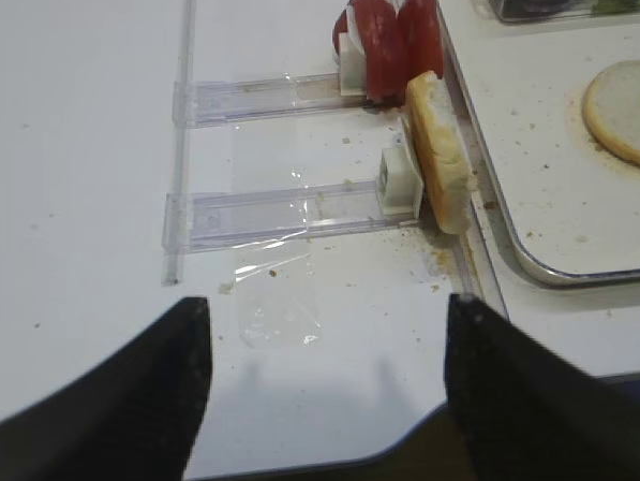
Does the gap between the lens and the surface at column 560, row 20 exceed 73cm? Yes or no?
No
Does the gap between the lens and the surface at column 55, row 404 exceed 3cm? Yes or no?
Yes
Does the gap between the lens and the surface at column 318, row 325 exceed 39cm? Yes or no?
No
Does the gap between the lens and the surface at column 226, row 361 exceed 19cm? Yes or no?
Yes
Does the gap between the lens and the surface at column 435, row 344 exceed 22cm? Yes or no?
Yes
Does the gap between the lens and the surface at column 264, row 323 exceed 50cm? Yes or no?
No
